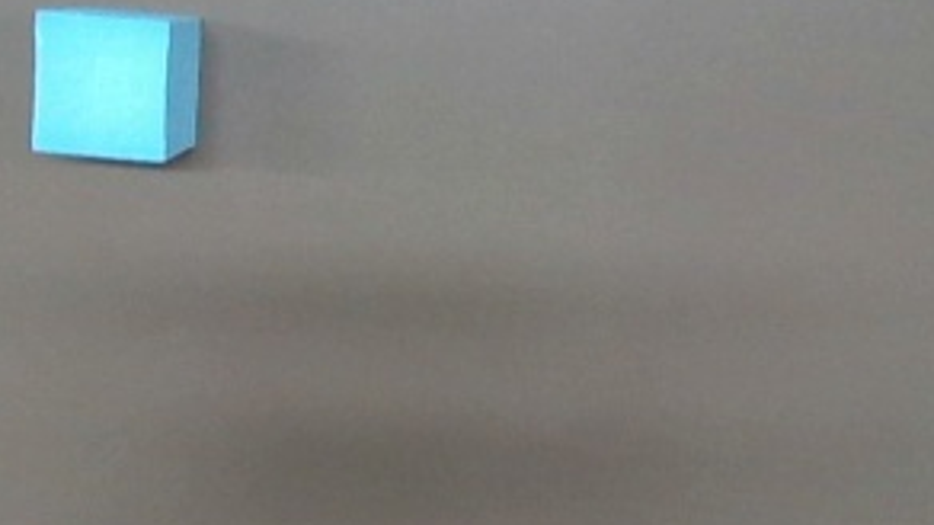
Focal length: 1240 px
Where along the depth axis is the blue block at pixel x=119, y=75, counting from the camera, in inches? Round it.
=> 21
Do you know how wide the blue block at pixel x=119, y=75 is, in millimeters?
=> 70
